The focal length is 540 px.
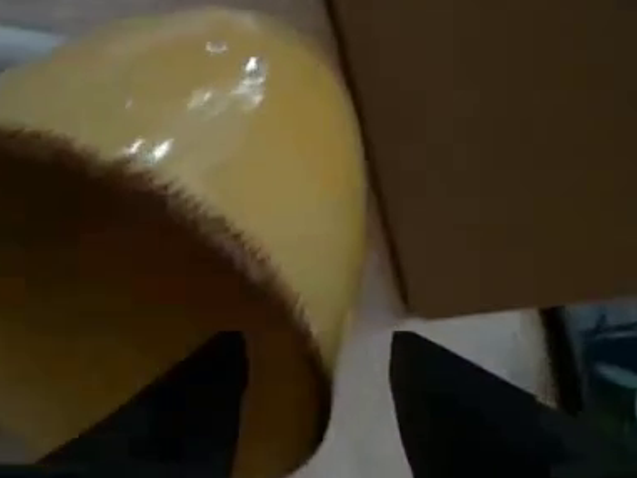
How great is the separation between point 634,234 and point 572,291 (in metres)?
0.03

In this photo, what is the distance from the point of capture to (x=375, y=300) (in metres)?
0.26

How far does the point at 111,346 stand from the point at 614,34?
0.731 feet

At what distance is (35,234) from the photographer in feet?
0.38

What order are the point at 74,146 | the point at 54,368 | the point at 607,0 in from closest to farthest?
the point at 74,146, the point at 54,368, the point at 607,0

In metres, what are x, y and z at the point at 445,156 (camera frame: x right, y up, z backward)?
(0.060, 0.040, -0.270)

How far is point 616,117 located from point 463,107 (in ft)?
0.20

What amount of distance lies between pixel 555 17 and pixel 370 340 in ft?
0.52

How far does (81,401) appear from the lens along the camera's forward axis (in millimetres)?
114

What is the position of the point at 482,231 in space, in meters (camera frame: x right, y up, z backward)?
(0.077, 0.003, -0.266)

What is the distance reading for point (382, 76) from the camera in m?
0.28

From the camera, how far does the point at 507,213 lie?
25.9 centimetres

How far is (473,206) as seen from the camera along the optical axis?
0.873 ft

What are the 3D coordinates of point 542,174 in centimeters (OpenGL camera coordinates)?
(9.8, 2.8, -24.9)

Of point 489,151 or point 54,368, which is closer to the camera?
point 54,368

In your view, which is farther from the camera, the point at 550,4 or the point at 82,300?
the point at 550,4

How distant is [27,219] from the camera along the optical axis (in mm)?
113

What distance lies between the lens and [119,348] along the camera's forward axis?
121mm

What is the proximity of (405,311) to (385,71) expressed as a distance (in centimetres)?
12.3

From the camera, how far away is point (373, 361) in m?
0.24

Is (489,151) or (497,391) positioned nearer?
(497,391)

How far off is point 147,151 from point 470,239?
216 millimetres

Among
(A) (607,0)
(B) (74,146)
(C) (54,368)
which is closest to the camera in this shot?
(B) (74,146)
